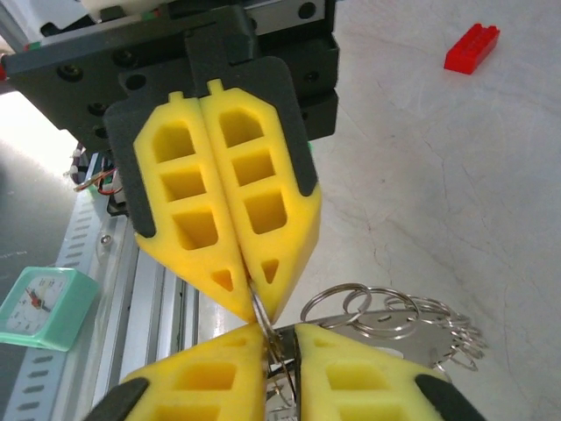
For alignment with the small green clock seen at (44, 310), what lateral step should the arm take? Answer: Left by 188 mm
How far forward must the end effector still travel before its fingertips come level with the small green clock seen at (44, 310)? Answer: Approx. 141 mm
